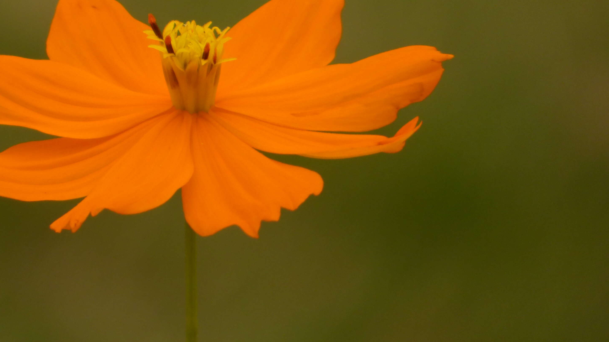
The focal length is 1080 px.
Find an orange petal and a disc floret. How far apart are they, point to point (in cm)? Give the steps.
Orange petal: at (49, 165), depth ≈ 11.4 cm
Disc floret: at (190, 61), depth ≈ 11.7 cm
Difference in the image plane ≈ 1.9 cm
Depth difference = 11.7 - 11.4 = 0.3 cm
Straight-line distance = √(difference in the image plane² + depth difference²) = √(1.9² + 0.3²) = 1.9 cm
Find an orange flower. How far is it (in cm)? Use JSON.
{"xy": [186, 109], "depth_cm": 12.0}
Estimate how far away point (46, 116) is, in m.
0.121
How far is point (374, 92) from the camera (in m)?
0.119
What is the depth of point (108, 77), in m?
0.129
